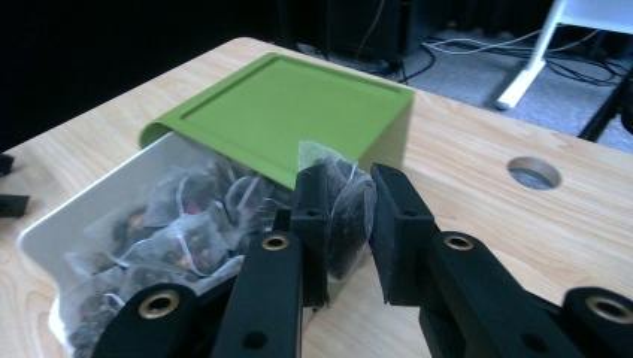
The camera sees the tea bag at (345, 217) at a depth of 9.7 cm.
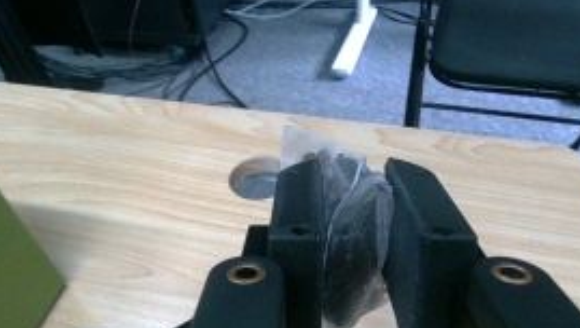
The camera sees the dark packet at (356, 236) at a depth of 9.6 cm.
